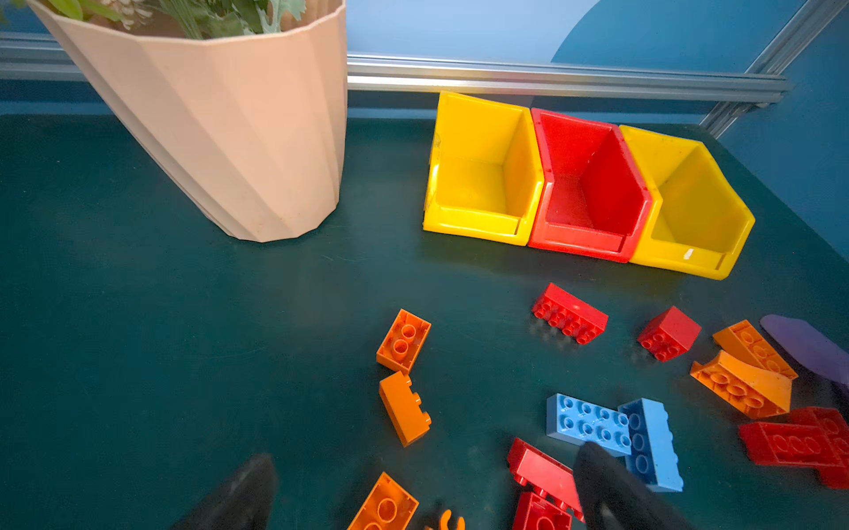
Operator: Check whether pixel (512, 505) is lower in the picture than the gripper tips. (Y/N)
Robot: Y.
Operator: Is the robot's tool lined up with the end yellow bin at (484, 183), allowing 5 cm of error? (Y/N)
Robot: N
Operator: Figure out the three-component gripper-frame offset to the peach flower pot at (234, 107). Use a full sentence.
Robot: Seen from the gripper's frame, the fingertips reach the peach flower pot by moving 11.6 cm to the left, 10.2 cm up and 16.4 cm forward.
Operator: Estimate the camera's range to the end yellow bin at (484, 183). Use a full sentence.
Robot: Measured from the camera, the end yellow bin at (484, 183) is 41.2 cm away.
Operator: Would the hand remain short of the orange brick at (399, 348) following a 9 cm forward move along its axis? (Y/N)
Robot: Y
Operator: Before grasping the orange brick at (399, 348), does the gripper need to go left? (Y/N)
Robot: Y
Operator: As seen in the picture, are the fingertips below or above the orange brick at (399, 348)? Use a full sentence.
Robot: The fingertips appear below the orange brick at (399, 348) in the picture.
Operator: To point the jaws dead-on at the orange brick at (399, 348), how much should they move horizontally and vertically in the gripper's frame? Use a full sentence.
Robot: The alignment correction needed for the orange brick at (399, 348) in gripper coordinates is 1.3 cm to the left and 7.7 cm down.
